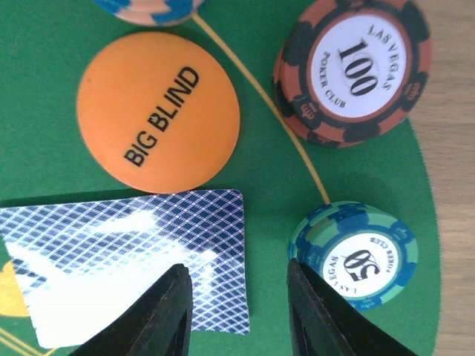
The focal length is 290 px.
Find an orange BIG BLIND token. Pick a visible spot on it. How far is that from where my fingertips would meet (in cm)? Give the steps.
Where the fingertips would meet: pixel (240, 278), depth ≈ 9.6 cm
Orange BIG BLIND token: pixel (159, 115), depth ≈ 8.7 cm
Ahead = object depth − fingertip depth = 8.7 − 9.6 = -0.9 cm
Right of the fingertips ≈ -2.4 cm
Down from the fingertips ≈ -5.2 cm
Distance = √(ahead² + right² + down²) = √((-0.9)² + (-2.4)² + (-5.2)²) = 5.8 cm
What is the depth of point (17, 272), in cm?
10.6
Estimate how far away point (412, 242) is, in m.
0.096
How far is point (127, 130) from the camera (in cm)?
8.8
